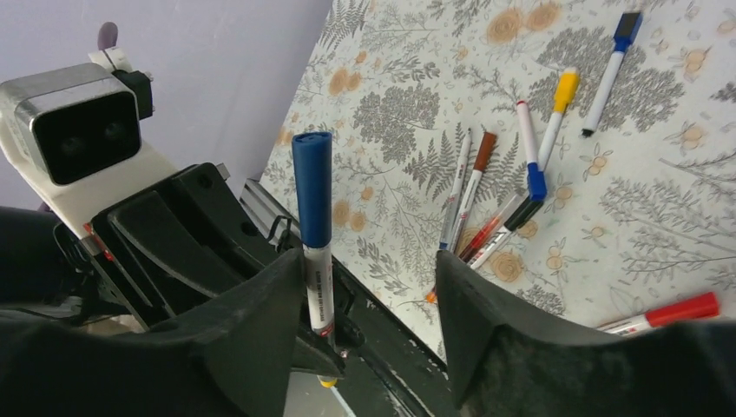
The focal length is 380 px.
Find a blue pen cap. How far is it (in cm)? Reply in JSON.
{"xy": [310, 143], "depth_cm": 10.6}
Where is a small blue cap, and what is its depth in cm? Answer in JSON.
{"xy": [537, 186], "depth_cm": 31.9}
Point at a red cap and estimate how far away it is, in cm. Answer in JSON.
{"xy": [699, 307], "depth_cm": 24.2}
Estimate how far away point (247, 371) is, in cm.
8.3
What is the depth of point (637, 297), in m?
0.274
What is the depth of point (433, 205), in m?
0.421
